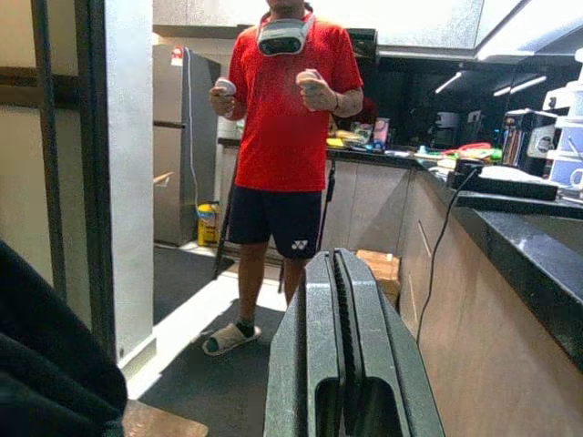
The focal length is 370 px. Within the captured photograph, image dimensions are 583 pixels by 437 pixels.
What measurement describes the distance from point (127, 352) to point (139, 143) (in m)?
0.662

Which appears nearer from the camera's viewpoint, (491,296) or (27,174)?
(491,296)

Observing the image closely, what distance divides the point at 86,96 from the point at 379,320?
3.356ft

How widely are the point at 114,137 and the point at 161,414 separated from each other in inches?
31.56

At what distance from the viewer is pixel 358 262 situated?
0.319 feet

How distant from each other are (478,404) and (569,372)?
0.885 ft

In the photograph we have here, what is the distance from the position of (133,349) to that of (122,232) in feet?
1.325

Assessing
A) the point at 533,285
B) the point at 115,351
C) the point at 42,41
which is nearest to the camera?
the point at 533,285

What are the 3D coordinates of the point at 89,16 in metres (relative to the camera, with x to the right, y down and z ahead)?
(-0.470, -0.458, 0.849)

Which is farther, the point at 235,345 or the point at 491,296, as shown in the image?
the point at 235,345

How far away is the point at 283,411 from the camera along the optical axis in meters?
0.064

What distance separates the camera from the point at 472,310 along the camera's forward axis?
68.1 cm

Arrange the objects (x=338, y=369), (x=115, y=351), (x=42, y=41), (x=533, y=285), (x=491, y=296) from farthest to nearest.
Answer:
1. (x=115, y=351)
2. (x=42, y=41)
3. (x=491, y=296)
4. (x=533, y=285)
5. (x=338, y=369)

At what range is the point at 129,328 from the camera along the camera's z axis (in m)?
1.157

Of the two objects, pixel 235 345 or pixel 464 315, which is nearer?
pixel 464 315

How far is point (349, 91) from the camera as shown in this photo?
1172 millimetres

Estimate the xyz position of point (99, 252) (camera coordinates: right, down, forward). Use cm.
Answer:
(-52.9, 10.5, 100.5)

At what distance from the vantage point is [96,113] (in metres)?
0.925

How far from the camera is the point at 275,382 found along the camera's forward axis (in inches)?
2.72

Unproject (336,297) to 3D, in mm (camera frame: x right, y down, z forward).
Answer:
(10, 19, 84)

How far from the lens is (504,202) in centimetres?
69.8

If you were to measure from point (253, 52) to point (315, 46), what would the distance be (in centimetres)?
19.4

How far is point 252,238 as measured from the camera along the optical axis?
4.255 feet
